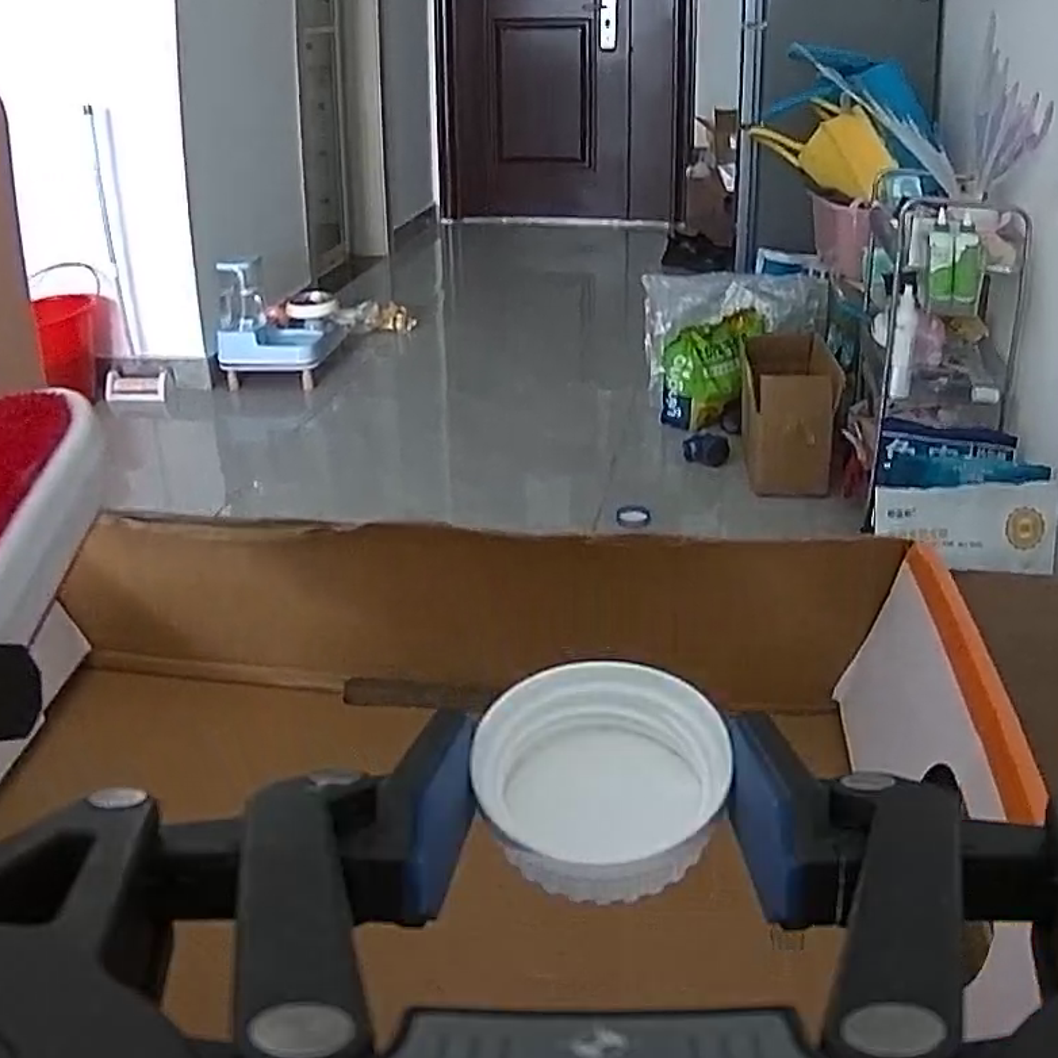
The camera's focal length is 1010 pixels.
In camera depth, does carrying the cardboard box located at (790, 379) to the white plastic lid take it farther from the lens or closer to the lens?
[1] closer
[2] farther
1
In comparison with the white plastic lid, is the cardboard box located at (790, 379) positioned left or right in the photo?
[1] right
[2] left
1
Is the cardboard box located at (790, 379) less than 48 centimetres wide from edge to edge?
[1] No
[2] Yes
2
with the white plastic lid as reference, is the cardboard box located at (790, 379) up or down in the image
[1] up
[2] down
1
